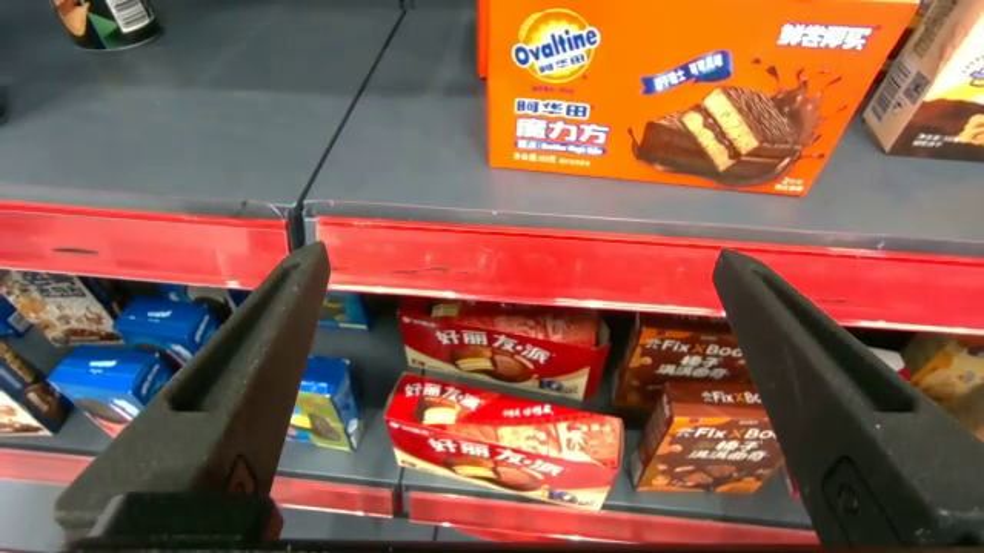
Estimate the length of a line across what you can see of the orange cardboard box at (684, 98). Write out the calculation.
True span ≈ 16.9 cm
Endpoints: (486, 98), (863, 98)
Span in pixels = 863 − 486 = 377 px
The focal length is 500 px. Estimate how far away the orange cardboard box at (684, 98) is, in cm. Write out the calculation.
Depth = focal length × true span ÷ span in pixels = 500 × 16.9 ÷ 377 = 22.4 cm
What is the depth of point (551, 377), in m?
0.60
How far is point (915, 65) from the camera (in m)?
0.27
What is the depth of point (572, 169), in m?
0.28
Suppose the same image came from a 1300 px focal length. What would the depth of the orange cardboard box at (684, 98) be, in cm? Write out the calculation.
Depth = focal length × true span ÷ span in pixels = 1300 × 16.9 ÷ 377 = 58.3 cm
